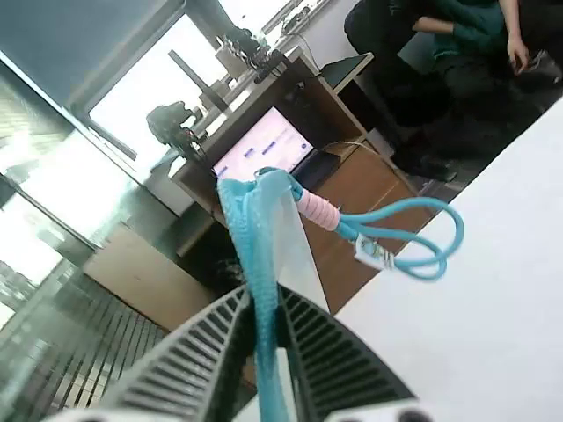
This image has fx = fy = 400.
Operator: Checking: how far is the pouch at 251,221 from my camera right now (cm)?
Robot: About 13.0 cm.
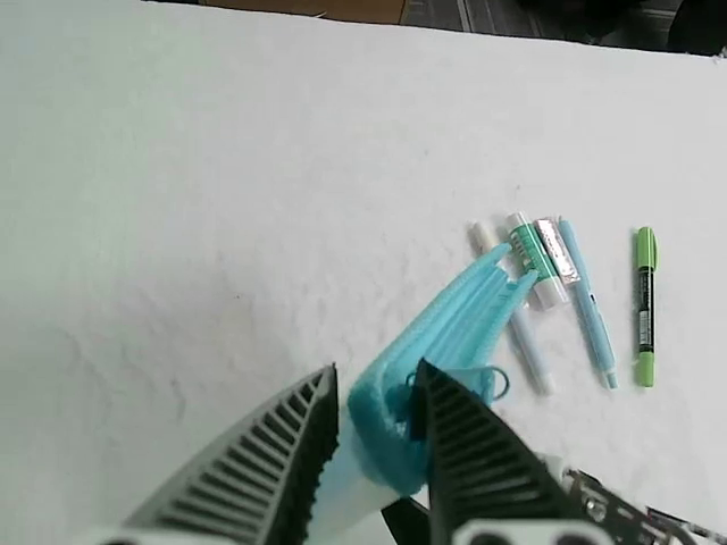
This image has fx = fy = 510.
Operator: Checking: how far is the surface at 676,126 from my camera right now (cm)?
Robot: About 49.3 cm.
